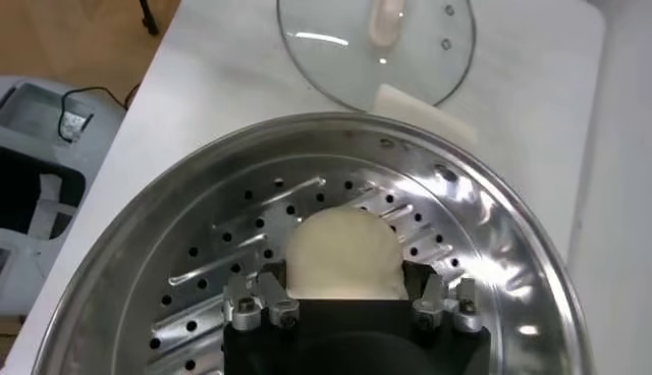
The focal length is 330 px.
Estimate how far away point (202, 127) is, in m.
0.394
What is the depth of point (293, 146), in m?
0.242
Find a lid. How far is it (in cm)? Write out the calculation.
Position in the image: (361, 43)
Edges: (290, 55), (471, 55)
Apparent span = 471 - 290 = 181 px
Physical span ~ 25.2 cm
Depth = focal length * physical span / apparent span = 330 * 25.2 / 181 = 45.9 cm
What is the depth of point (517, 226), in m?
0.206
